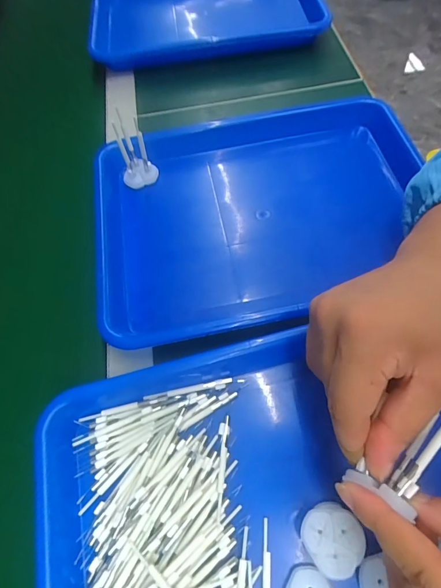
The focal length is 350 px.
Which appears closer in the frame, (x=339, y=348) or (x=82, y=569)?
(x=339, y=348)

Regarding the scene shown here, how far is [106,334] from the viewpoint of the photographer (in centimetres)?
28.5

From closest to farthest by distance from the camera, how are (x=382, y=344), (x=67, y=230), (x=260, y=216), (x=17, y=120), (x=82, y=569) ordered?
(x=382, y=344)
(x=82, y=569)
(x=260, y=216)
(x=17, y=120)
(x=67, y=230)

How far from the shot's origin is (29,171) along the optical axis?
2.826 ft

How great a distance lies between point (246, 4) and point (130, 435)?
69.3cm

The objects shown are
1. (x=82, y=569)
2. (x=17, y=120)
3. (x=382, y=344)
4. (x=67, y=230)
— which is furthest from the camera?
(x=67, y=230)

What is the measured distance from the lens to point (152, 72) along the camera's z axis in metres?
0.489

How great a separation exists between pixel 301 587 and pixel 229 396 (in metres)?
0.125

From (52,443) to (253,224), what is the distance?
0.265 m

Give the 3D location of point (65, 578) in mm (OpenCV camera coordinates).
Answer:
(-103, 188, 233)

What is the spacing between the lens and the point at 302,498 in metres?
0.248

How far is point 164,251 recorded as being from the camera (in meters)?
0.362

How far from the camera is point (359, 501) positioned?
177 millimetres

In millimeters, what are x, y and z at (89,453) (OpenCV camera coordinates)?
(-98, 120, 264)

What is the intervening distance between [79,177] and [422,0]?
2381 mm

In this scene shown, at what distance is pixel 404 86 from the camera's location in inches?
60.96

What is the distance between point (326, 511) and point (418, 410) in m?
0.097

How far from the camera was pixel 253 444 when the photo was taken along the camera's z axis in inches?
10.45

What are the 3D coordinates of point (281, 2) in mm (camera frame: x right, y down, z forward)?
(105, -498, 602)

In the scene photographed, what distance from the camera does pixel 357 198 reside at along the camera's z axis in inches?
14.66

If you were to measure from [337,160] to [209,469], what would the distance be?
34.4 centimetres

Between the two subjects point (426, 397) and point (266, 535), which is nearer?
point (426, 397)

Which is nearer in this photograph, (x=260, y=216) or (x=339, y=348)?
(x=339, y=348)
